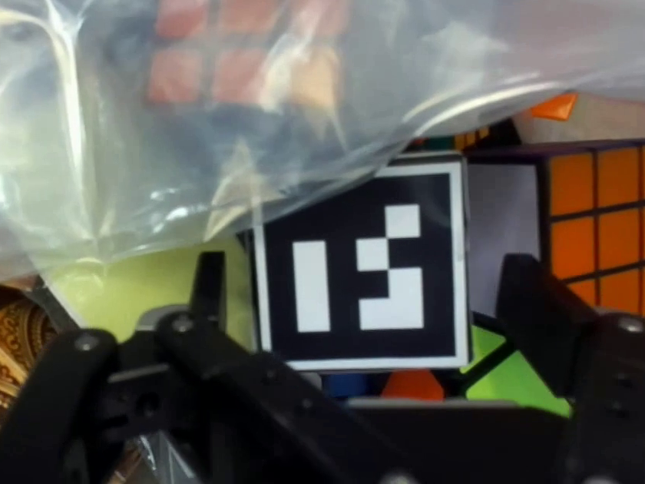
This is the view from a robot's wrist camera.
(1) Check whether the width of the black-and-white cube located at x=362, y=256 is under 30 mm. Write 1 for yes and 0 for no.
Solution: 0
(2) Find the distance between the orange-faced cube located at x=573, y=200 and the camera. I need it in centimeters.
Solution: Close to 16.6 cm.
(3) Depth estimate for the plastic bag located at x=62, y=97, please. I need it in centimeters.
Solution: 14.6 cm or so.
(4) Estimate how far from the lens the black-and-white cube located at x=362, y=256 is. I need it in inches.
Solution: The depth is 5.8 in.
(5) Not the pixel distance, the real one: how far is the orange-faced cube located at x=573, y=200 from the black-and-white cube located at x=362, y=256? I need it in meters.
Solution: 0.070 m
